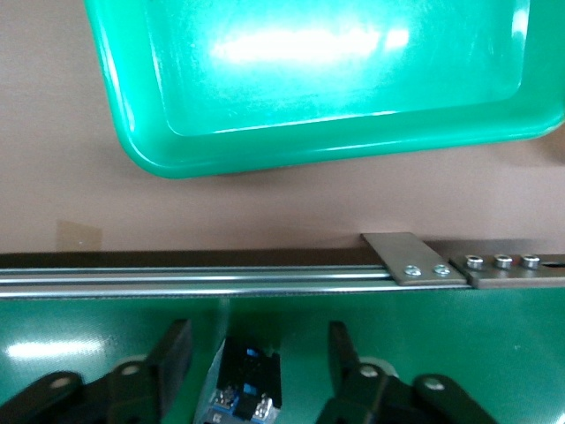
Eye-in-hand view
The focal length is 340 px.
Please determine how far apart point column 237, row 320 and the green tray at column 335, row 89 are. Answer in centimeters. 13.9
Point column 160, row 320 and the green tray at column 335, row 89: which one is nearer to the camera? point column 160, row 320
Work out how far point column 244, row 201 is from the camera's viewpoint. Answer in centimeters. 22.1
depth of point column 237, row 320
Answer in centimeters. 16.4
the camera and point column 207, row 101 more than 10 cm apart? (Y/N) Y.
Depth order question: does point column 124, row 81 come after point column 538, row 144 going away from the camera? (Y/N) N.
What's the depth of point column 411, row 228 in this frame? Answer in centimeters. 22.8
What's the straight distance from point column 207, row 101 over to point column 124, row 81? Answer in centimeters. 4.5
